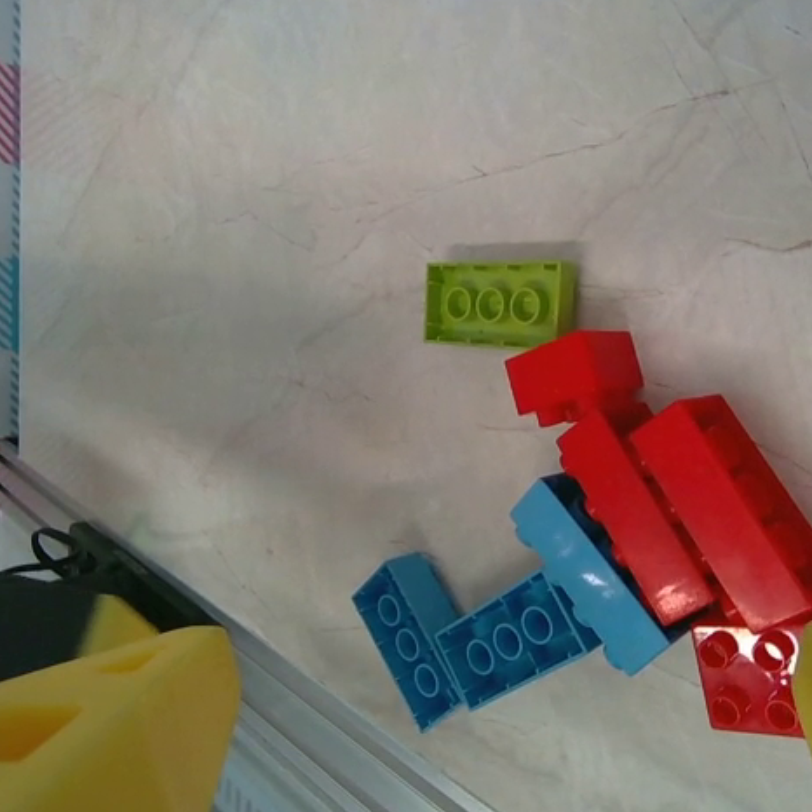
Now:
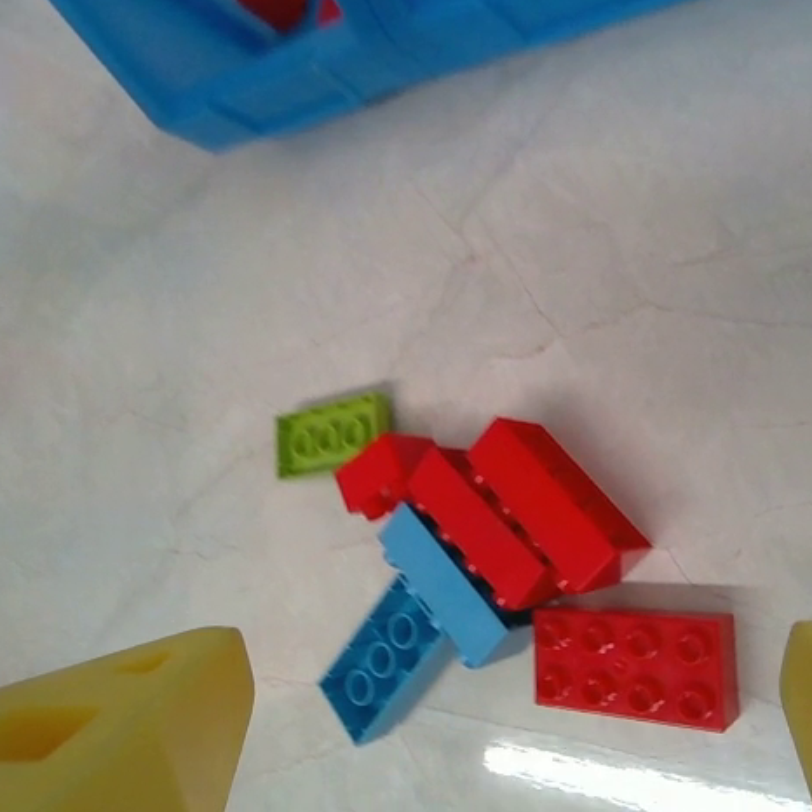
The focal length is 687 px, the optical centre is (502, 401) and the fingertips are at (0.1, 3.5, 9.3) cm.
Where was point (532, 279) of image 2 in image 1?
out of view
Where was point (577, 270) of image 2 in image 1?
out of view
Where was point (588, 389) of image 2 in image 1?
out of view
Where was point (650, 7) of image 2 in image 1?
out of view
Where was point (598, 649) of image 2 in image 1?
[781, 668]
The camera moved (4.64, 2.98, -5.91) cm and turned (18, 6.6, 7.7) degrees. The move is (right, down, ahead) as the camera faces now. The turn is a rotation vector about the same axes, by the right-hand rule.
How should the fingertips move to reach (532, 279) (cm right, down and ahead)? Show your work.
In image 1: out of view, so can't triangulate
Depth by eye ≈ 27.4 cm
Right of the camera = (x - centre x) × depth / focal length = (532 - 502) × 27.4 / 687 = 1.2 cm
Down from the camera = (y - centre y) × depth / focal length = (279 - 401) × 27.4 / 687 = -4.9 cm
Offset = (right, down, depth) - fingertips = (1.2, -4.9, 27.4) - (0.1, 3.5, 9.3) = (1.1, -8.4, 18.1) cm
Between the fingers? no
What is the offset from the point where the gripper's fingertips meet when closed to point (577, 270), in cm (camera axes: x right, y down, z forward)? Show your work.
In image 1: out of view, so can't triangulate
Depth by eye ≈ 26.4 cm
Right of the camera = (x - centre x) × depth / focal length = (577 - 502) × 26.4 / 687 = 2.9 cm
Down from the camera = (y - centre y) × depth / focal length = (270 - 401) × 26.4 / 687 = -5.0 cm
Offset = (right, down, depth) - fingertips = (2.9, -5.0, 26.4) - (0.1, 3.5, 9.3) = (2.8, -8.5, 17.1) cm
Between the fingers? no
